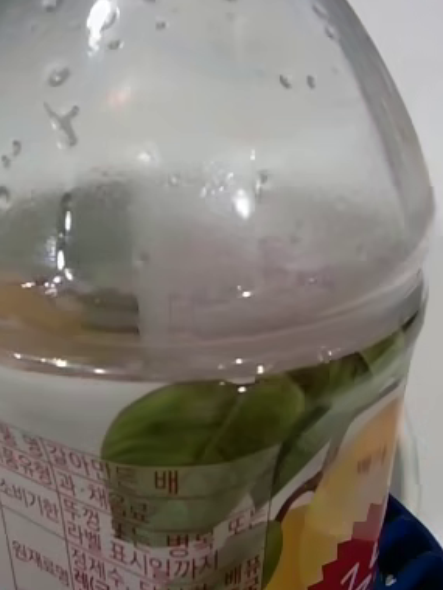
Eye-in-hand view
<question>Quick one: the point at (400, 75) or the point at (440, 457), which is farther out from the camera?</question>
<answer>the point at (400, 75)</answer>
<question>Find the distance between the point at (409, 8) and the camera. No need to be exact.</question>
<answer>Maybe 633 millimeters.</answer>
<question>Identify the one closer to the camera: the point at (423, 385) or the point at (362, 19).</question>
<answer>The point at (423, 385), it seems.</answer>
<question>Now find how far the point at (409, 8) is from the point at (362, 19). No need to be exact.</question>
<answer>Estimated: 60 millimeters.</answer>
